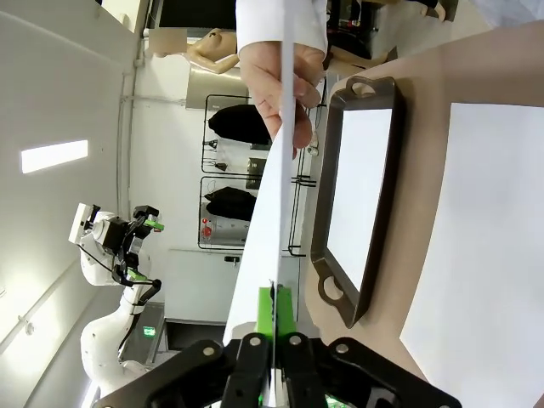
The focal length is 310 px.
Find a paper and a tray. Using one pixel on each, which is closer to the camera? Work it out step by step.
Paper: pixel (365, 127), depth ≈ 49.4 cm
Tray: pixel (321, 254), depth ≈ 68.7 cm
Compare the depths: 49.4 < 68.7
Closer: paper
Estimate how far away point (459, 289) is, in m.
0.26
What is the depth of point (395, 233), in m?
0.40
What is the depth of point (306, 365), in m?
0.09
